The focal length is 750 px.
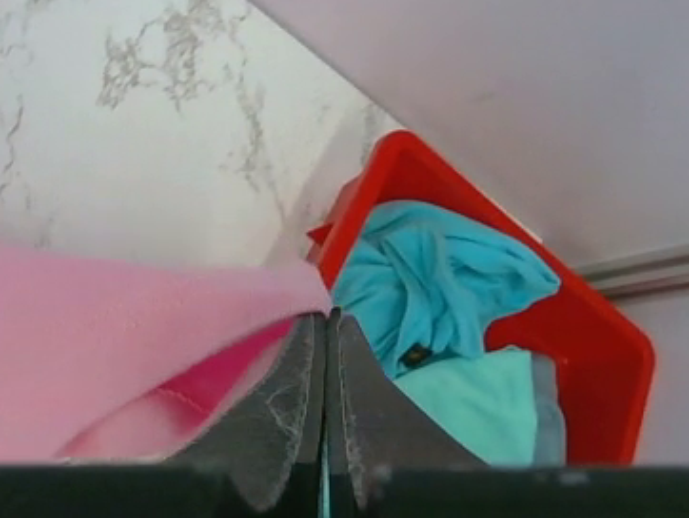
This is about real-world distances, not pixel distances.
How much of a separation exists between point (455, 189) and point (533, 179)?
0.116 metres

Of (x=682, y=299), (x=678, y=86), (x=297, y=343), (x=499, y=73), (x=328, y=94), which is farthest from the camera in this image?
(x=682, y=299)

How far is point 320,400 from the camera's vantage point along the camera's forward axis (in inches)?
3.98

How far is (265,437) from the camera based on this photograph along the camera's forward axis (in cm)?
8.7

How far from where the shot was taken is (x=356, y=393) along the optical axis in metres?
0.102

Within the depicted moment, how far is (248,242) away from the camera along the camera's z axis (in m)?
0.502

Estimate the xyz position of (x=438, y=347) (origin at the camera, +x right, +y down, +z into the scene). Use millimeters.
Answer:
(60, 56, 479)

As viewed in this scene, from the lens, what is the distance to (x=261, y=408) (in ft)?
0.318

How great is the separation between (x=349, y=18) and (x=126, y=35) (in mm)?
152

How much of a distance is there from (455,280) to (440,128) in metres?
0.159

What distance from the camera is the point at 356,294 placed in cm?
46.7

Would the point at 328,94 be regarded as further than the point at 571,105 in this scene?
Yes

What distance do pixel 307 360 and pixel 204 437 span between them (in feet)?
0.100

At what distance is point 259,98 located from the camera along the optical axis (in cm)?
52.7

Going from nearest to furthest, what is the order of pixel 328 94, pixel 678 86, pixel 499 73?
pixel 678 86 → pixel 499 73 → pixel 328 94

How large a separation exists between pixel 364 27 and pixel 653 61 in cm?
19.3

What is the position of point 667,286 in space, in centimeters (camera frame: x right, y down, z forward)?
(26.4, 2.2, 61.0)

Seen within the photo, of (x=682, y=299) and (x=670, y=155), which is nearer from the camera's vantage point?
(x=670, y=155)

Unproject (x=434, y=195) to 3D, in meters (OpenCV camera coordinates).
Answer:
(0.063, -0.045, 0.517)

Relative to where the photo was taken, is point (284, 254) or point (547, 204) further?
point (547, 204)

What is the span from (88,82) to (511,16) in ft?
0.883

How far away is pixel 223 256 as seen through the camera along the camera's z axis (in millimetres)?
491

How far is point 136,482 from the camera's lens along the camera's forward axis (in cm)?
3.4
